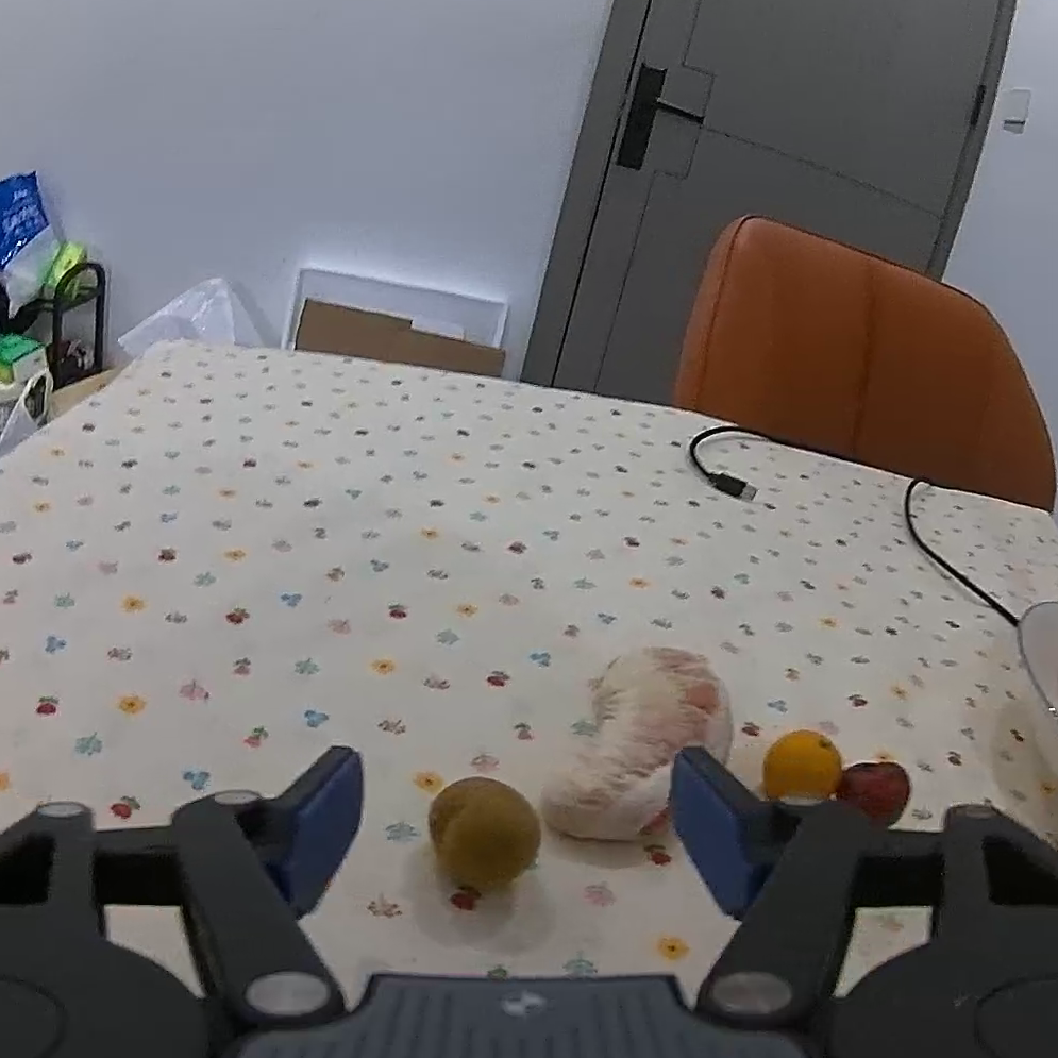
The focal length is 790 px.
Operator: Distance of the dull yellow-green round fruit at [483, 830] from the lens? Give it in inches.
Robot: Maybe 7.0 inches.
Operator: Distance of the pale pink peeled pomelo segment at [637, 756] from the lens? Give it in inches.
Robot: Maybe 8.6 inches.
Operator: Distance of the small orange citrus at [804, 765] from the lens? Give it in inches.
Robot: Maybe 8.9 inches.
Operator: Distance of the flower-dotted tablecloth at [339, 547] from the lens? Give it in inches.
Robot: Maybe 12.0 inches.
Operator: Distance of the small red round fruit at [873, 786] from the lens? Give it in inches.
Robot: Maybe 8.7 inches.
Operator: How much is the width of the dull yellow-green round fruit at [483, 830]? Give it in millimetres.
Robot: Approximately 27 millimetres.
